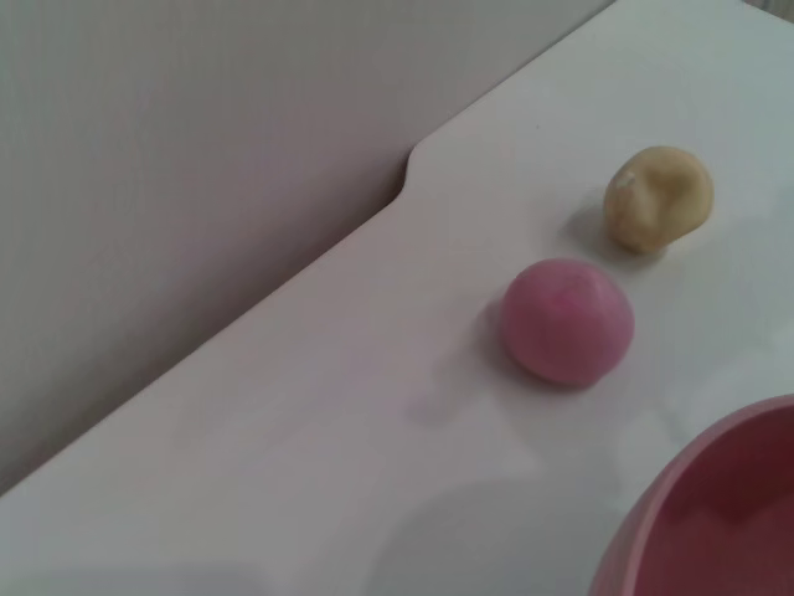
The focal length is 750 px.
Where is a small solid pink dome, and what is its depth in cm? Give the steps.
Position in the image: (566, 322)
Opposite edges: (508, 291), (627, 351)
Apparent size = √((627 - 508)² + (351 - 291)²) = 133 px
Real size ≈ 6.3 cm
Depth = focal length · real size / apparent size = 750 · 6.3 / 133 = 35.5 cm
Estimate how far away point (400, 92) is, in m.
0.442
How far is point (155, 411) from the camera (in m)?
0.347
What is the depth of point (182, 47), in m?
0.292
